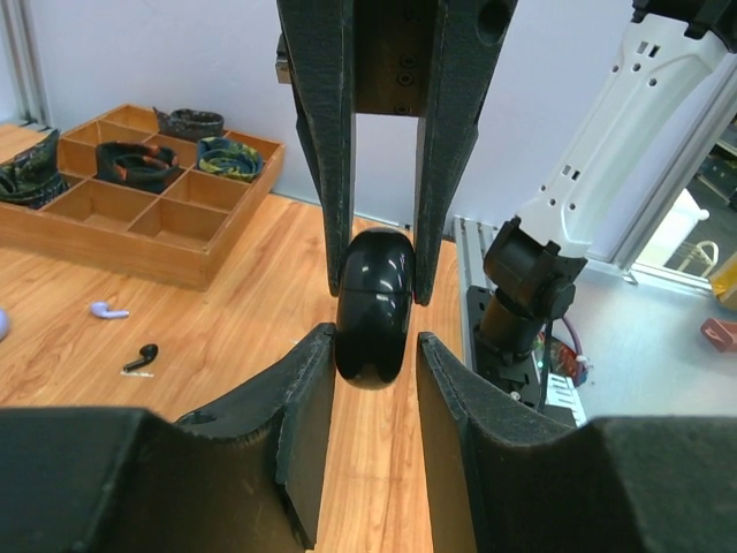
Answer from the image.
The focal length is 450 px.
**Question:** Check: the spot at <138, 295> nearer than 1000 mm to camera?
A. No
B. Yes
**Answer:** B.

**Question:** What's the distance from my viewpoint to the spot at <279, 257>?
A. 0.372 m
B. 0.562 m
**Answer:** B.

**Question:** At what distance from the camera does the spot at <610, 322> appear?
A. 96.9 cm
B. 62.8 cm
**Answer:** B.

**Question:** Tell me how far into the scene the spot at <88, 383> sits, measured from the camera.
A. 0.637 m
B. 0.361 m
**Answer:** B.

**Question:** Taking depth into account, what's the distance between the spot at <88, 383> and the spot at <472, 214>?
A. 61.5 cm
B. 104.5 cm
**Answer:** A.

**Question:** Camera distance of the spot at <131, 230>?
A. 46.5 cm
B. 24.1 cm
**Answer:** A.

